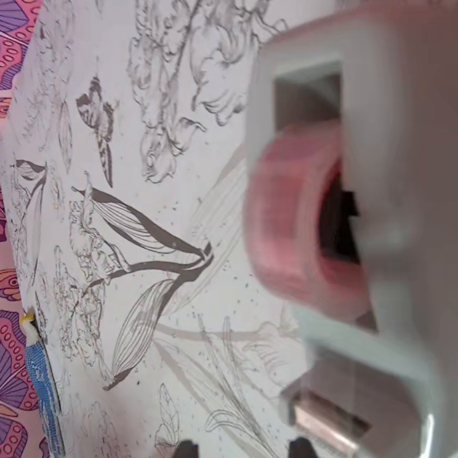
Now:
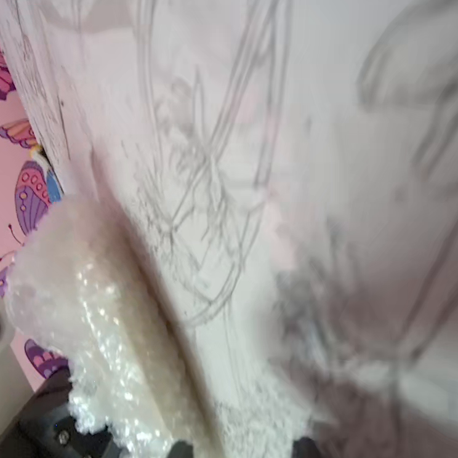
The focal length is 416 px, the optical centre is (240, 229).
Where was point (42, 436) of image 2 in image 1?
out of view
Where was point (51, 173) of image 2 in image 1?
[40, 345]
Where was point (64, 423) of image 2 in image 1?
out of view
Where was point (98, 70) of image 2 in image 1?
[230, 454]
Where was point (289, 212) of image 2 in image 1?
out of view
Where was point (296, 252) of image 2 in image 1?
out of view
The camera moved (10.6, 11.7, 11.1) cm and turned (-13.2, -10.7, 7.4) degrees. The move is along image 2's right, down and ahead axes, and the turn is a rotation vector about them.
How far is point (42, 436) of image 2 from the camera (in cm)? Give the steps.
Match in image 1: out of view, so can't triangulate
Estimated depth ≈ 25.8 cm
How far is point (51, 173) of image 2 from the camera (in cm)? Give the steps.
Match in image 1: (40, 345)
Lens distortion: small, but non-square pixels can throw off triangulation
Estimated depth ≈ 60.8 cm
